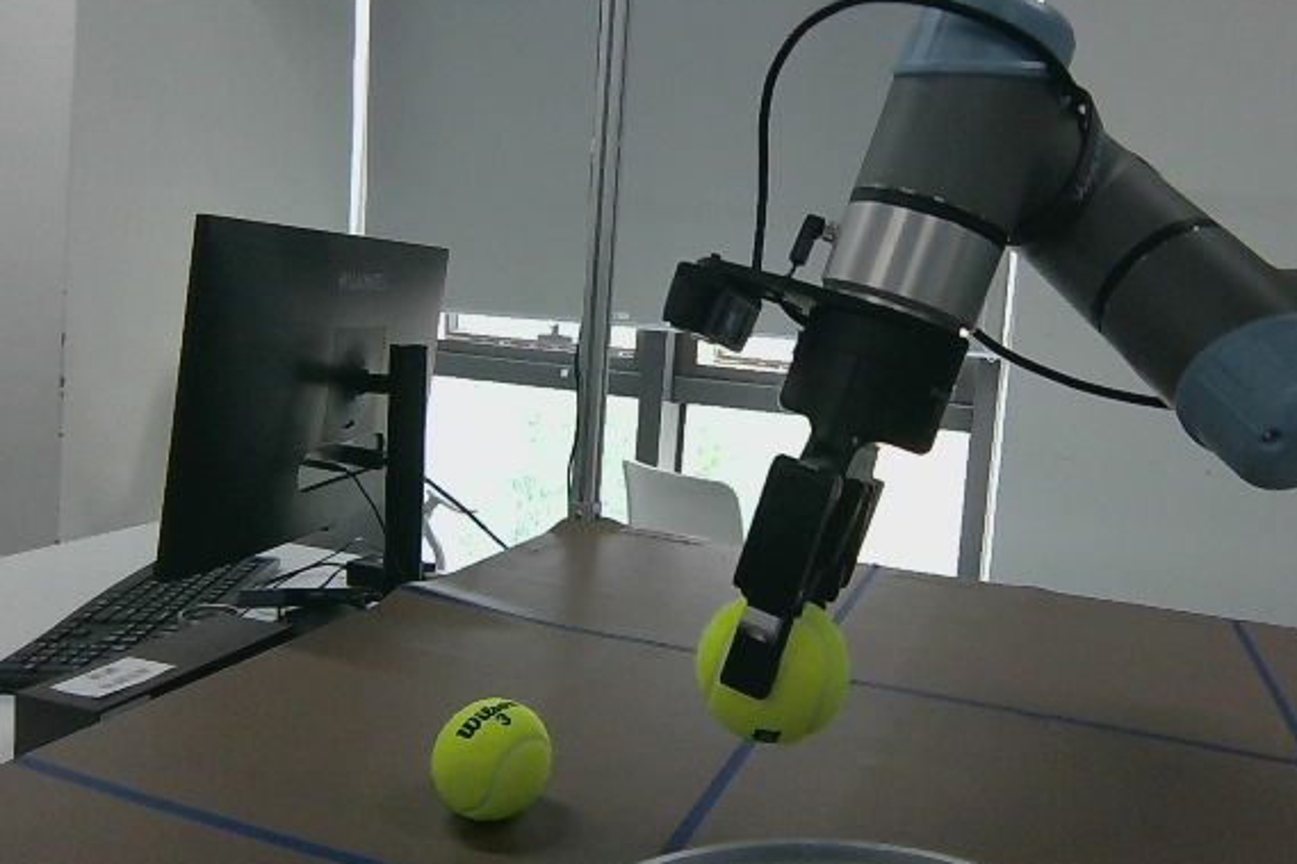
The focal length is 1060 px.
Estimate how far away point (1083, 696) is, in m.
0.896
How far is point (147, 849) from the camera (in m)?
0.558
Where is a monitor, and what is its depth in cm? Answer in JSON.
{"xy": [311, 324], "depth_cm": 104.8}
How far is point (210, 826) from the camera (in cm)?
58.6
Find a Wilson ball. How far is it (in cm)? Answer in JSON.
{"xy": [493, 746], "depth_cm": 59.7}
